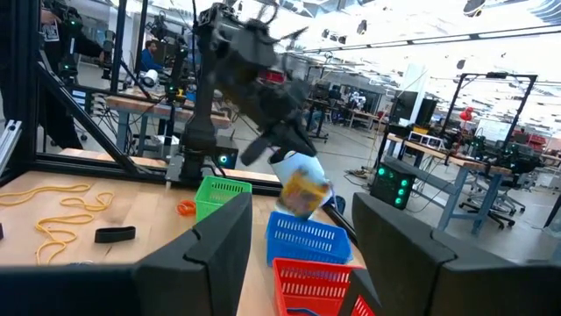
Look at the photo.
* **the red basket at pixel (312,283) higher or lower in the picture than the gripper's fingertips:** lower
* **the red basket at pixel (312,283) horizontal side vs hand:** right
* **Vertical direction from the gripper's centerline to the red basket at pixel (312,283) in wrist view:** down
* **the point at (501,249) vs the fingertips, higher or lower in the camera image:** lower
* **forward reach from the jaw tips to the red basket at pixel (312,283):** 9.6 inches
